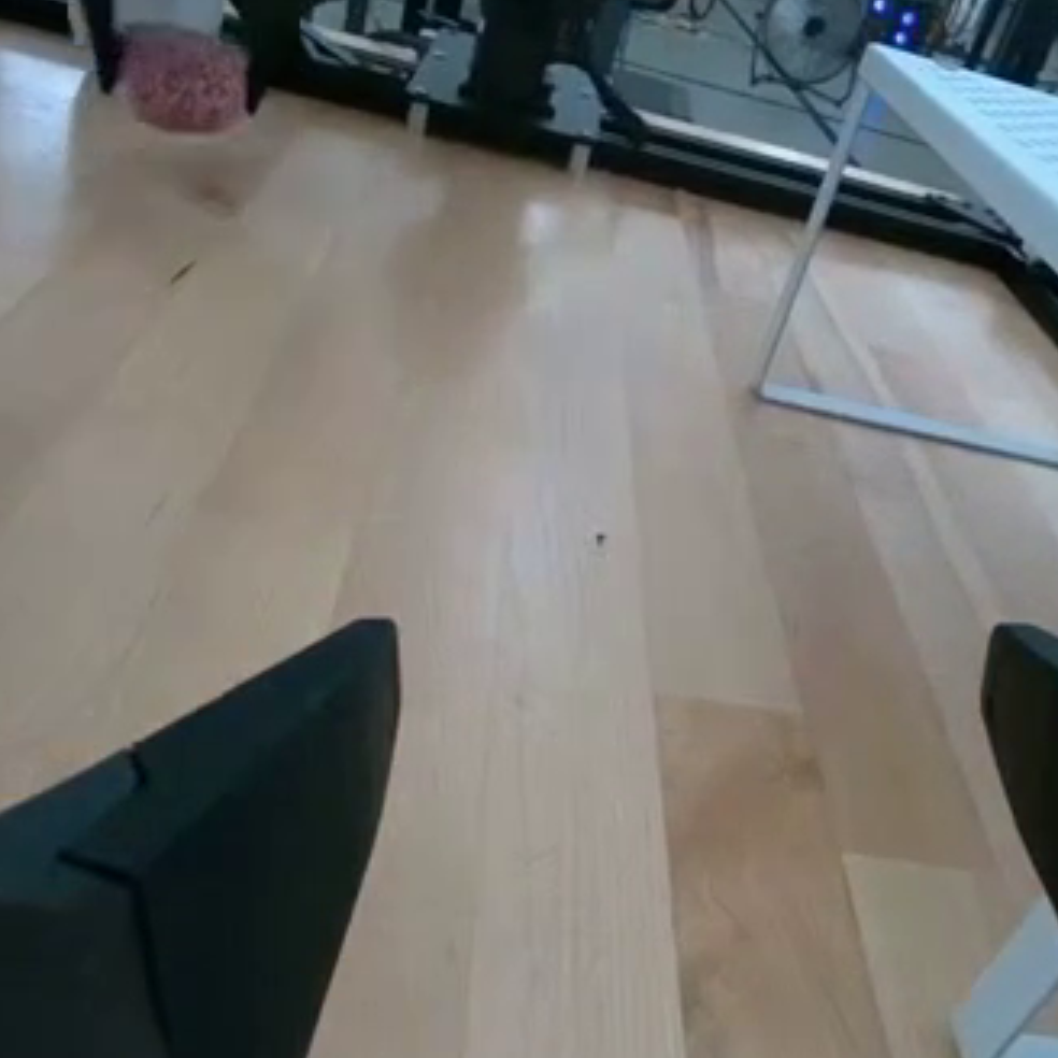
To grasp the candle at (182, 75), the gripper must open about 6 cm.
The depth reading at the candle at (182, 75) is 50 cm.
